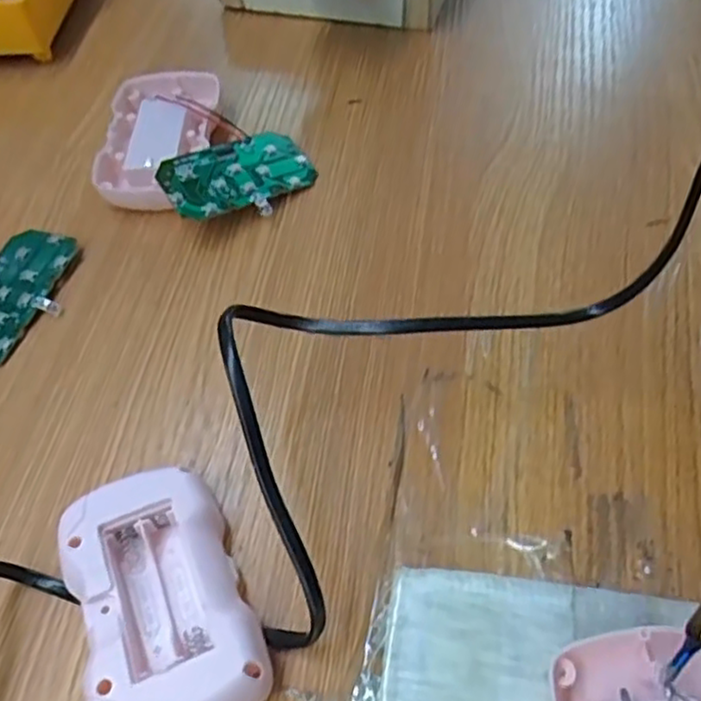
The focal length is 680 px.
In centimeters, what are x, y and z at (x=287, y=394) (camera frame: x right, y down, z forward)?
(-2.6, 1.8, 27.2)

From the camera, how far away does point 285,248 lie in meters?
0.32

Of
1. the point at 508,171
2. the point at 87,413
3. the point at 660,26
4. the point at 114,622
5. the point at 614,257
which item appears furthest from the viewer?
the point at 660,26

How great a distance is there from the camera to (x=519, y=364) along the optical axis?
27.1cm

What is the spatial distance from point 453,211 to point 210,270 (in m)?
0.12

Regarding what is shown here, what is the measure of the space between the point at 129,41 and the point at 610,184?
29.8cm

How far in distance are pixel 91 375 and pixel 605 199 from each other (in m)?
0.24

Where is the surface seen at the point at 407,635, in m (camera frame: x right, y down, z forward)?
(0.017, 0.089, 0.210)

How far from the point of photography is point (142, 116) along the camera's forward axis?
1.165ft

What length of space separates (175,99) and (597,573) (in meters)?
0.30

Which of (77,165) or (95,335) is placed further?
(77,165)

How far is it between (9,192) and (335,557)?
0.25 m

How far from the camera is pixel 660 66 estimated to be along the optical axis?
0.36m

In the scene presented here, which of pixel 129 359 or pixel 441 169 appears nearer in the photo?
pixel 129 359

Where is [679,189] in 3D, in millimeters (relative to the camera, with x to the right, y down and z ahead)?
(150, -73, 316)

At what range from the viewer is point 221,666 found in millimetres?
193

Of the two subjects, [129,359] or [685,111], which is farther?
[685,111]

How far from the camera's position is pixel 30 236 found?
1.051 feet

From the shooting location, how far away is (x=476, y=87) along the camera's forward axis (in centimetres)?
37.3

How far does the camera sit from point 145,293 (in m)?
0.30

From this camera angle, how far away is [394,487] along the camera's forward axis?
0.24 meters

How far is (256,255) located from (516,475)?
15.1 centimetres

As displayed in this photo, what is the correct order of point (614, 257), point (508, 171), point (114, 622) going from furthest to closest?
point (508, 171), point (614, 257), point (114, 622)
